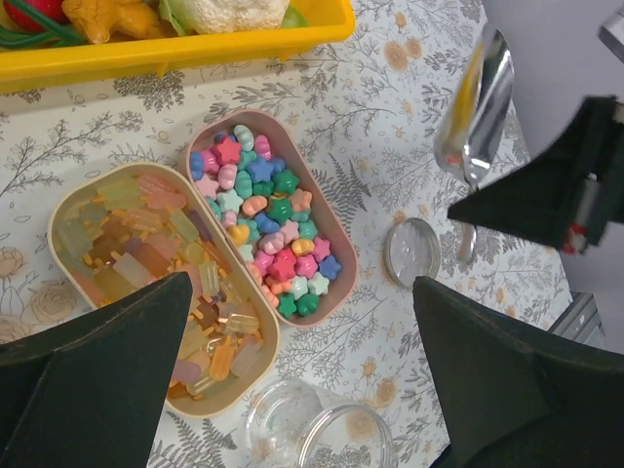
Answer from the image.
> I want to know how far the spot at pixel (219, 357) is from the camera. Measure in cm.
about 30.5 cm
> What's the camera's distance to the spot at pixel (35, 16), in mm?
about 214 mm
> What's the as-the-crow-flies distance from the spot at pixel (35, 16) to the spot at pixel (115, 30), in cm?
about 6.5 cm
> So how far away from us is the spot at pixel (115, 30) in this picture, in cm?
about 27.2 cm
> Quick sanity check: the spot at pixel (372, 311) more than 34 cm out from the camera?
yes
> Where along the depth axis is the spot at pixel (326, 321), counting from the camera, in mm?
about 388 mm
